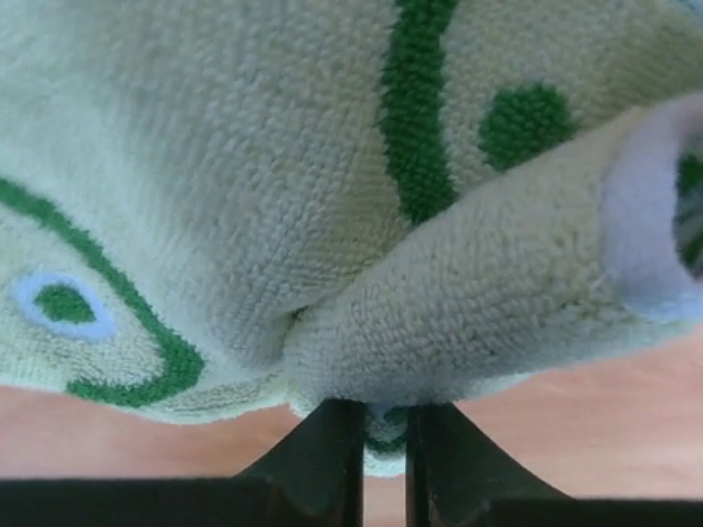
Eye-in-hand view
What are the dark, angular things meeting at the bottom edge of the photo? They are the fingers of the gripper.
dist pixel (3,509) to pixel (401,186), in inches? 3
Judge whether pixel (229,359) lies more than 3 inches away from the camera. Yes.
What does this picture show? A dark two-fingered gripper pinches a pale terry towel with green markings above a light brownish-pink surface.
From this vantage point, how far off is the towel at pixel (198,134), in inches? 3
Of pixel (3,509) and pixel (642,152), which one is farther from the camera? pixel (642,152)
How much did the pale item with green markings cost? Can't tell from the photo.
